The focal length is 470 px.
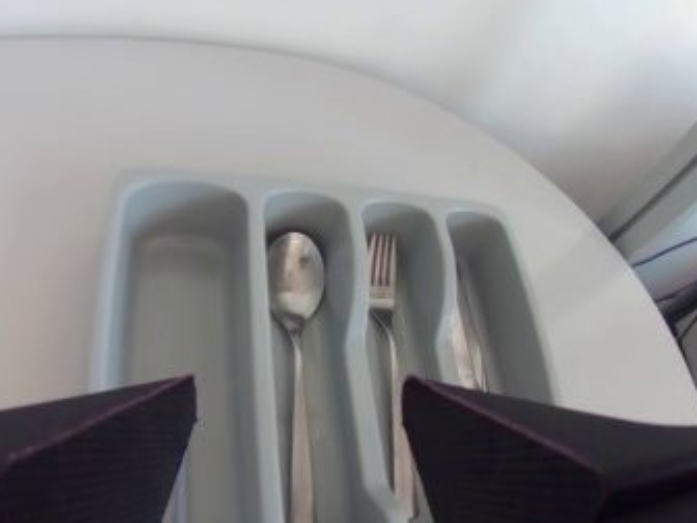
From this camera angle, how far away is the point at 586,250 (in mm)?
473

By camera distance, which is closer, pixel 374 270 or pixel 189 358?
pixel 189 358

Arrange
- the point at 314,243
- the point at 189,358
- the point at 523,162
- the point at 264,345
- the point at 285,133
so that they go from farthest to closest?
the point at 523,162, the point at 285,133, the point at 314,243, the point at 189,358, the point at 264,345

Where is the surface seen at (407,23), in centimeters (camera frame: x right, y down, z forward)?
(7.2, -27.1, 49.0)

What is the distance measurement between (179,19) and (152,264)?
304mm

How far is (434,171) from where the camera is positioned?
45.0 cm

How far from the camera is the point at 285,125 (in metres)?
0.42

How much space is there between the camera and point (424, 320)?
32.1 cm

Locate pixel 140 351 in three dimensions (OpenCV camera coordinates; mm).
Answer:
(-125, 55, 261)

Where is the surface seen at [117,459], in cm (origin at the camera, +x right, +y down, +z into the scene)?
(-3.9, 3.5, 6.9)

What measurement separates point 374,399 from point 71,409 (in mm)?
246

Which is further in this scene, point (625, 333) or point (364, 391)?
point (625, 333)

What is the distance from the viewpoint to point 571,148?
0.70m

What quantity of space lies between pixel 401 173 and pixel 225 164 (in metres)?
0.16

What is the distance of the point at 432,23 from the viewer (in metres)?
0.49

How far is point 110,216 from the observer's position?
0.796 feet

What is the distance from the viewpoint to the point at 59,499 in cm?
5.2

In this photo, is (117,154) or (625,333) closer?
(117,154)

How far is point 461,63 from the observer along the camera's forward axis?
547 mm

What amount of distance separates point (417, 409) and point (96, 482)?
69 millimetres

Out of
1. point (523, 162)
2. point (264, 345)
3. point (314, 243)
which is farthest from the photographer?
point (523, 162)

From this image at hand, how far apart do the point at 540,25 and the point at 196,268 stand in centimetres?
49.8

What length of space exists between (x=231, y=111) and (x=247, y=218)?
0.585ft
